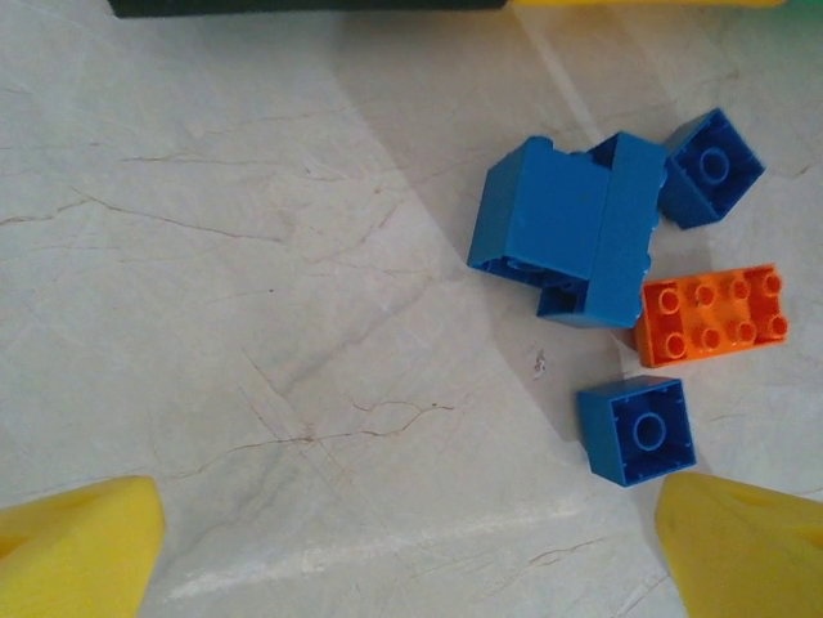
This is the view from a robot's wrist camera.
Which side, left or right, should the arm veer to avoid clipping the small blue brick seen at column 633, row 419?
left
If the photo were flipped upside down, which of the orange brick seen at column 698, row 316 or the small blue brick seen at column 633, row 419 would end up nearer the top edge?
the small blue brick
